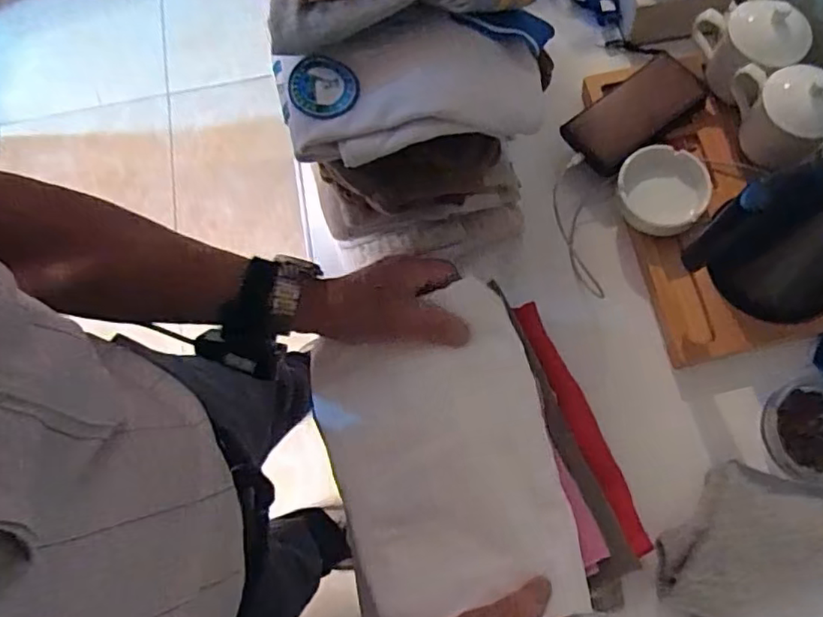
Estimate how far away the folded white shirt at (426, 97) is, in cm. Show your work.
Edges: (282, 108), (542, 60)
True size across the line of sight ≈ 21.1 cm
Size in pixels = sqrt((542 - 282)^2 + (108 - 60)^2) = 264 px
Focal length ≈ 600 px
Depth = focal length * true size / size in pixels = 600 * 21.1 / 264 = 48.0 cm
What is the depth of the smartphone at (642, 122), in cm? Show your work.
Edges: (580, 155), (690, 70)
True size across the line of sight ≈ 16.3 cm
Size in pixels = sqrt((690 - 580)^2 + (155 - 70)^2) = 139 px
Depth = focal length * true size / size in pixels = 600 * 16.3 / 139 = 70.4 cm
